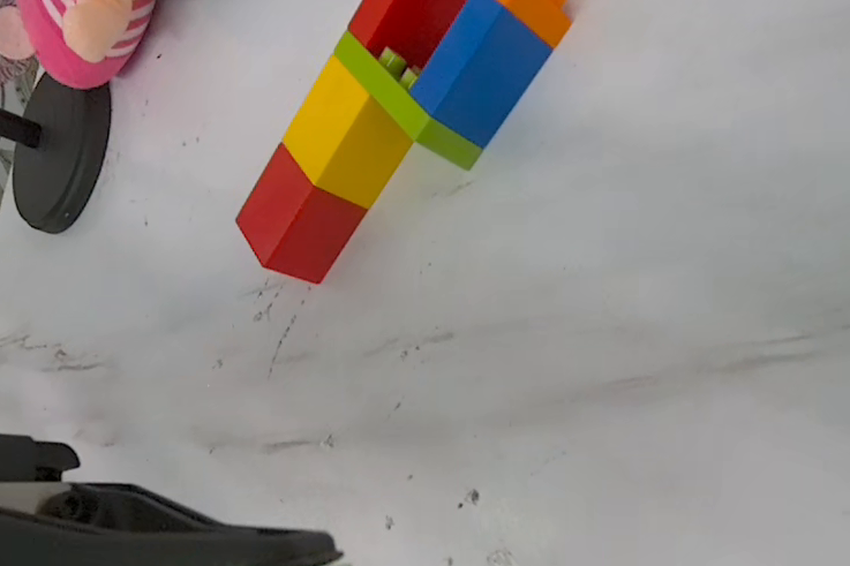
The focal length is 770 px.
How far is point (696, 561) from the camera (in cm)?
21.1
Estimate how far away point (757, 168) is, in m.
0.213
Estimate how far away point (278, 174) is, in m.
0.308
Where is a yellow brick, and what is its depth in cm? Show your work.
Pixel: (346, 138)
Edge pixels: (302, 106), (395, 168)
Apparent span = √((395 - 302)² + (168 - 106)²) = 112 px
Physical span ≈ 4.2 cm
Depth = focal length × physical span / apparent span = 770 × 4.2 / 112 = 28.9 cm
